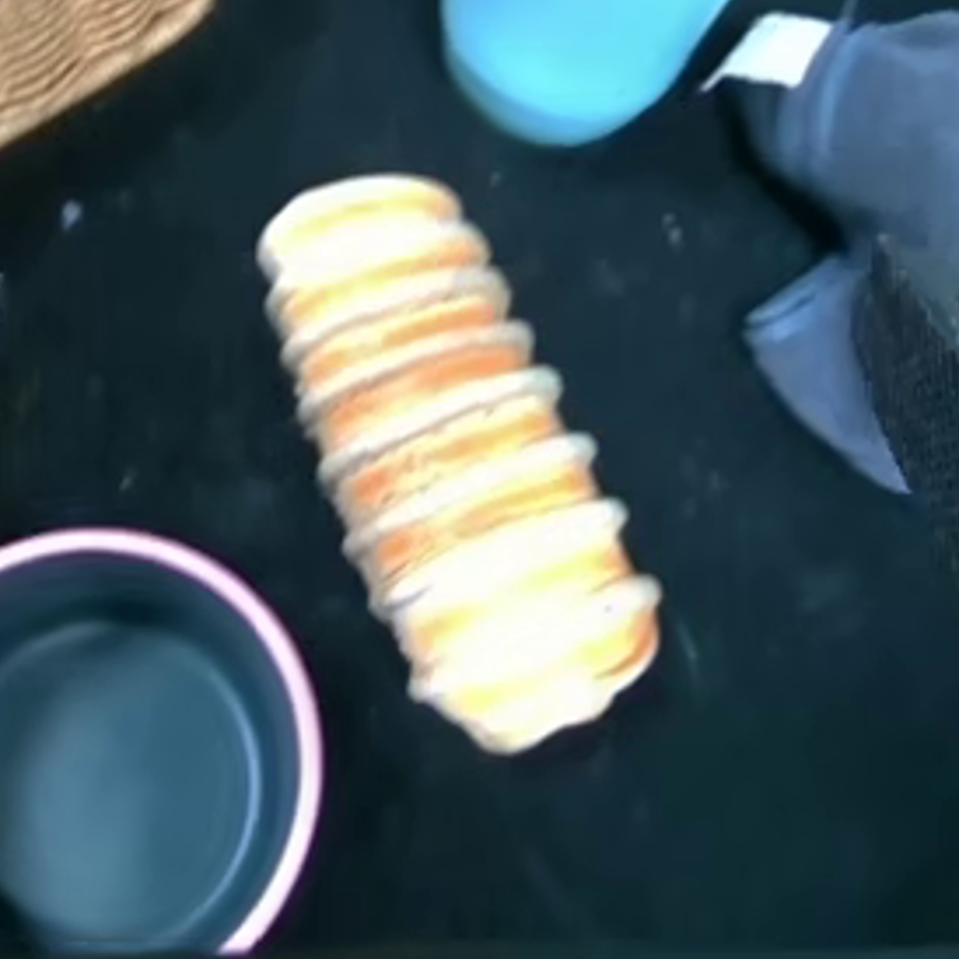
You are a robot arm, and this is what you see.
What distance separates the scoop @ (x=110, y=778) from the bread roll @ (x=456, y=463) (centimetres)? About 11 centimetres, straight-line.
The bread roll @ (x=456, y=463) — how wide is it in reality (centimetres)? That'd be about 6 centimetres.
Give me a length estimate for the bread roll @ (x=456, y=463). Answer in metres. Estimated 0.14 metres.
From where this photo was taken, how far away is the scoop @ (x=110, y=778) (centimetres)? About 25 centimetres from the camera.
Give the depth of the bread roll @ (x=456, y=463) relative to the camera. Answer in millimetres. The camera is 262 millimetres from the bread roll @ (x=456, y=463).
